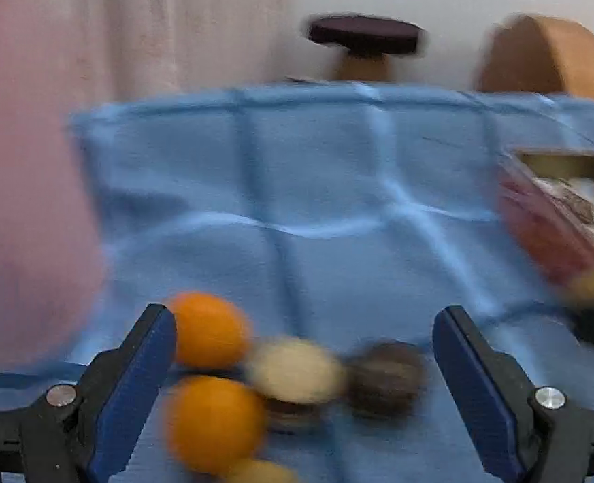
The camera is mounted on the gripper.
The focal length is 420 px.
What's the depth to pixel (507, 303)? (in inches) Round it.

Roughly 8 inches.

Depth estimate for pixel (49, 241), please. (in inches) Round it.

Roughly 7 inches.

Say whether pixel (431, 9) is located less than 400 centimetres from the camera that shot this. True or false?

True.

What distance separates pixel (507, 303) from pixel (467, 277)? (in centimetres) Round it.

Roughly 3 centimetres.

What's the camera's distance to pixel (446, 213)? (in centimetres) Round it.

Roughly 29 centimetres.

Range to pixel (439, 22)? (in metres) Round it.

Roughly 2.17 metres.

